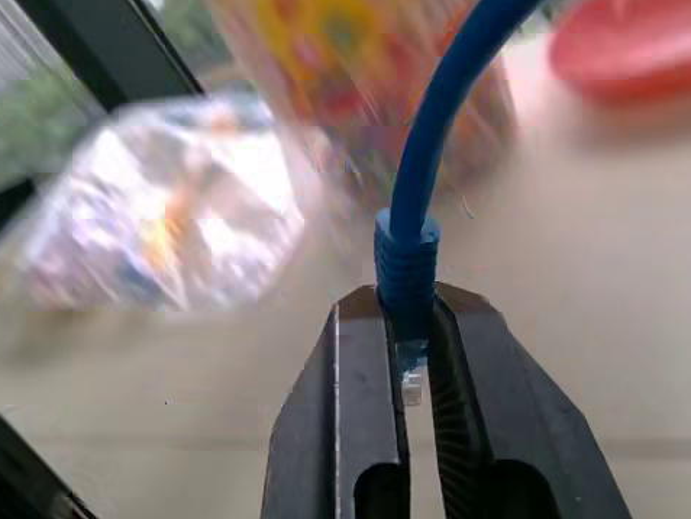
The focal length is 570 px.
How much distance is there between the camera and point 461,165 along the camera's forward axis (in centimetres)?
36.4

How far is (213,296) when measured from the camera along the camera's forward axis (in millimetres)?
404

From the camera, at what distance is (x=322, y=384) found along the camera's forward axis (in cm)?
6.9

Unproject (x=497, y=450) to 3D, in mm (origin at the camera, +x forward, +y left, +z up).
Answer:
(60, -16, -20)

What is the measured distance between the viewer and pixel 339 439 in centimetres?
6.2

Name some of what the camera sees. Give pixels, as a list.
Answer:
- thin bright-blue Ethernet cable (458, 99)

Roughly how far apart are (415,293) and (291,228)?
1.121ft

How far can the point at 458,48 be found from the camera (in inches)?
2.71

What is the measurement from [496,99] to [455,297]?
12.18 inches

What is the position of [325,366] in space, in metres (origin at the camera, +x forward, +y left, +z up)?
(0.072, 0.003, -0.013)

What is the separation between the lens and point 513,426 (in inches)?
2.46

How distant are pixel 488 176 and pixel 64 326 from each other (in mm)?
384

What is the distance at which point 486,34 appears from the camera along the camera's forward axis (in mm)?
67

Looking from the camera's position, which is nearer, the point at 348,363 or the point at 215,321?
the point at 348,363

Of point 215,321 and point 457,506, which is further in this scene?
point 215,321

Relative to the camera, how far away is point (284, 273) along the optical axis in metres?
0.389
